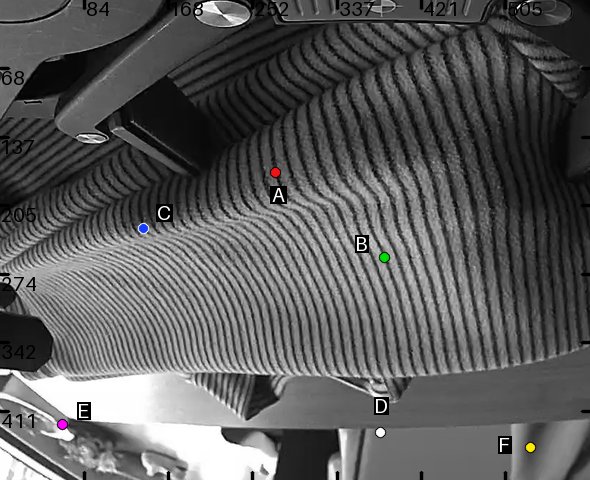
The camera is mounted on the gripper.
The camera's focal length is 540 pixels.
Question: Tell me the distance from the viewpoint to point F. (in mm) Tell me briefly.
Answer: 578 mm.

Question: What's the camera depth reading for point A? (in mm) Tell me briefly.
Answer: Point A sits about 129 mm away.

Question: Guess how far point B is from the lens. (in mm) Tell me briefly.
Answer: 137 mm or so.

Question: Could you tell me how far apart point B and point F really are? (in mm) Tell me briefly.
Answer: ~565 mm

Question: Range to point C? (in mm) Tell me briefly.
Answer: Close to 145 mm.

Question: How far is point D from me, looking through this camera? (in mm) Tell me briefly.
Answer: It's about 695 mm away.

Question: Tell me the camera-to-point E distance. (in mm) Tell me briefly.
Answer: Depth: 1879 mm.

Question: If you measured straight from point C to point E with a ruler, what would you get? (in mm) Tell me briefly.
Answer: roughly 2057 mm

